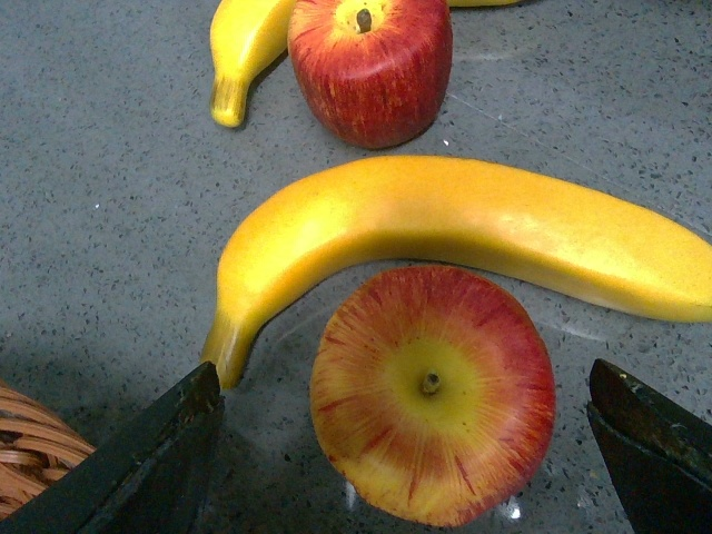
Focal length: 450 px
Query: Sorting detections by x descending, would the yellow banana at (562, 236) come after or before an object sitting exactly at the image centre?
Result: before
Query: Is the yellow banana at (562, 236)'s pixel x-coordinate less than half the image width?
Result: no
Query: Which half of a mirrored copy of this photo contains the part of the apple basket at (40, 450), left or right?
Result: right
